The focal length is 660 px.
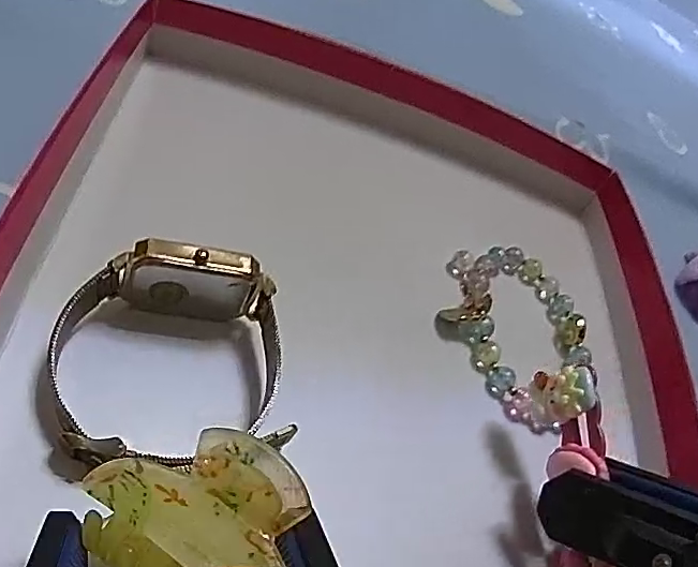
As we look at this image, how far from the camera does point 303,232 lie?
0.213m

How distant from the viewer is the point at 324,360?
18.4 centimetres

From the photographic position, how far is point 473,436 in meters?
0.189

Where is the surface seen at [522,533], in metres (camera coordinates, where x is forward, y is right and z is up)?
(0.174, 0.052, -0.068)

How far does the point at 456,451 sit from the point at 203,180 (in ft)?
0.380

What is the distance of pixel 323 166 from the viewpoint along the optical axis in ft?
0.783

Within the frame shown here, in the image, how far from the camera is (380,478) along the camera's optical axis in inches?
6.57

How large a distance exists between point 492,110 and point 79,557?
0.234 metres

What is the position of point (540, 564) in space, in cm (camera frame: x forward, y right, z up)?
(17.1, 5.8, -7.6)

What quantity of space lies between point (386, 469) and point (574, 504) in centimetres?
5.1

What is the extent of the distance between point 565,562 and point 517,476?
0.030 metres

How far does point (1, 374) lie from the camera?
140mm

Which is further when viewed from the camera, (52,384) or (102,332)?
(102,332)

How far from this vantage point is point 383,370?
0.190m

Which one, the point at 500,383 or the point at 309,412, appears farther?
the point at 500,383

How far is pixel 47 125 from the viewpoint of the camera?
200 mm

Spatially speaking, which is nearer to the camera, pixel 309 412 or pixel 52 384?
pixel 52 384
